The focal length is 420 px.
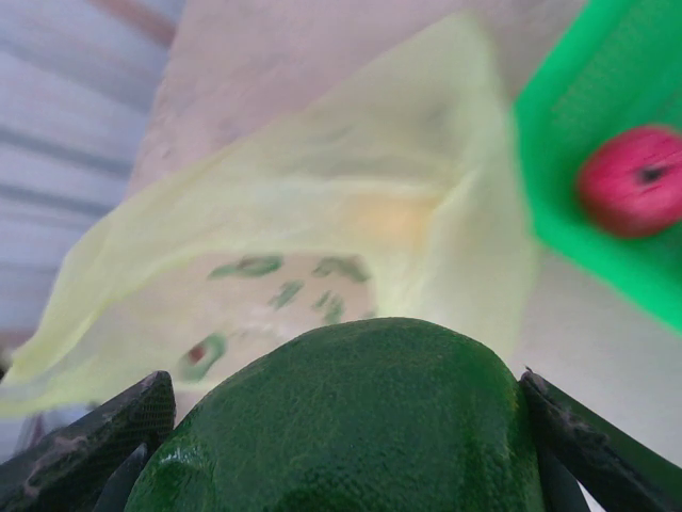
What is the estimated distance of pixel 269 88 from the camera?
0.49 meters

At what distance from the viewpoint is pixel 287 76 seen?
1.557ft

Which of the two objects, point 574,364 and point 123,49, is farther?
point 123,49

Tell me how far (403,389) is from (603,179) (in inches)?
9.53

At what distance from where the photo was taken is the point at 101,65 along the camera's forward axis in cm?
60.3

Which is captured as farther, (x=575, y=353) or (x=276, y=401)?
(x=575, y=353)

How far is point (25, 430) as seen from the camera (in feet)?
2.27

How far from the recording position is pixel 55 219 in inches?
24.80

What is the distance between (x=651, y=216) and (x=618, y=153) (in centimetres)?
4.1

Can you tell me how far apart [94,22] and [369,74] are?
43.2 cm

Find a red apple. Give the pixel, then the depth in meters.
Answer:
(634,181), 0.238 meters

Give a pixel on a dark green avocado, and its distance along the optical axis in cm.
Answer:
(352, 427), 6.1 cm

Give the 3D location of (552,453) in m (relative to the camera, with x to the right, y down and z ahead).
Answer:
(0.038, 0.035, 0.074)

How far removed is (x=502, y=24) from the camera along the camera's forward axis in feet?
1.16

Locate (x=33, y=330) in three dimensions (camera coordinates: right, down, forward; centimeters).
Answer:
(-48.7, 12.2, 66.4)

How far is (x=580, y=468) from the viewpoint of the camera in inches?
2.56

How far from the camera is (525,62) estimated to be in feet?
1.11

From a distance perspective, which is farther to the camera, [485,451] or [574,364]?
[574,364]
